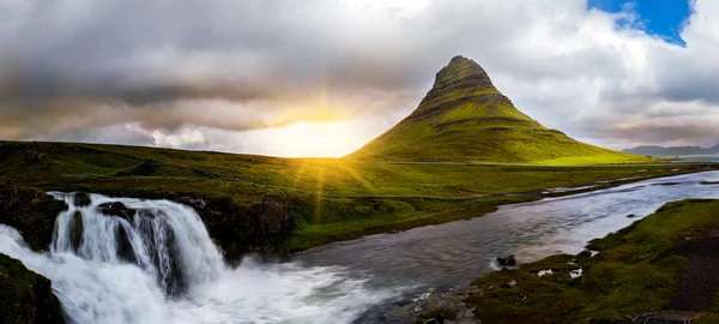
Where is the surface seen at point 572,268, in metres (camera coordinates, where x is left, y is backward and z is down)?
(-16.46, -31.77, 8.21)

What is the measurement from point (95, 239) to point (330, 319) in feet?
67.8

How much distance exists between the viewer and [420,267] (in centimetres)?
3794

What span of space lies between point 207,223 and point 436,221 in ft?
109

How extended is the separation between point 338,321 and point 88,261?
1973 cm

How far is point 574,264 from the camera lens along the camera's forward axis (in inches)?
1300

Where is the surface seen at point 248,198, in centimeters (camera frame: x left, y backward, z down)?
(1462, -5416, 482)

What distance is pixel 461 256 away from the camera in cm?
4078

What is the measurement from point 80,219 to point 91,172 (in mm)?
43500

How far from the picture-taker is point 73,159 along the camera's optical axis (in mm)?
76812

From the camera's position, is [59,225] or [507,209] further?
[507,209]

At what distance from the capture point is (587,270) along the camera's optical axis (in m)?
29.6

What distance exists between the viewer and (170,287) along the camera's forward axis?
34.2m

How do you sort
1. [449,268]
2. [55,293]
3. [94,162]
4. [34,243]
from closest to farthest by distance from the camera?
1. [55,293]
2. [34,243]
3. [449,268]
4. [94,162]

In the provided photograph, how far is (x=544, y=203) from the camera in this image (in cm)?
7888

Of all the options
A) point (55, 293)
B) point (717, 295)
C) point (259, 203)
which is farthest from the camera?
point (259, 203)

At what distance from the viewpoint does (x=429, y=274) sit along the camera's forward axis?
35188mm

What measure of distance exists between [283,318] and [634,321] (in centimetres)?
2010

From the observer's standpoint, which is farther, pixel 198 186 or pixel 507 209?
pixel 507 209

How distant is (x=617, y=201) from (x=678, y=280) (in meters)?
62.5

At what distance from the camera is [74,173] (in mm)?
67188

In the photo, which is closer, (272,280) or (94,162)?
(272,280)

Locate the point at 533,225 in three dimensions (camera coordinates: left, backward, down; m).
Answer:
(-23.62, -55.59, 8.52)
